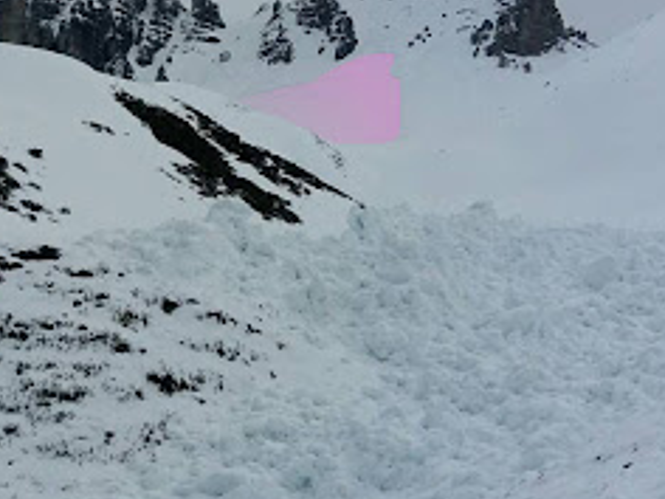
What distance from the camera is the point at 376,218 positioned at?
72.6 ft

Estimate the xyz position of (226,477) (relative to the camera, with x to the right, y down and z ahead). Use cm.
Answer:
(-120, 257, 1114)

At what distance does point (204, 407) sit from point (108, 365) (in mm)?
1678

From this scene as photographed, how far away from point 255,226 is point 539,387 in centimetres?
731

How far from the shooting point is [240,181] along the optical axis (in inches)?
1517

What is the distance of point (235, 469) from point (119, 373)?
12.1ft

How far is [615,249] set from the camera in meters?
23.5

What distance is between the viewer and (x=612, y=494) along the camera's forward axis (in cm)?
897

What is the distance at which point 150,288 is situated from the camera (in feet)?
57.6

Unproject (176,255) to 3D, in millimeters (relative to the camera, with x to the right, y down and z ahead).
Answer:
(-3020, 123, 18960)

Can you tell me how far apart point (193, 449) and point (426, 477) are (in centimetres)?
289

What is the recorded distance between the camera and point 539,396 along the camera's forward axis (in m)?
15.0

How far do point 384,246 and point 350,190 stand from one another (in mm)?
37089

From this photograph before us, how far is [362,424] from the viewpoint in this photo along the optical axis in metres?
13.6

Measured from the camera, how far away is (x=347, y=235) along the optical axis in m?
21.8

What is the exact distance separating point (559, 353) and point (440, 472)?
17.0 feet

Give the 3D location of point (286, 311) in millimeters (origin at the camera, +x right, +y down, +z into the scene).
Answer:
(-883, 1144, 18337)

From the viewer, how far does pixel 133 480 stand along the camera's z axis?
11.7 meters
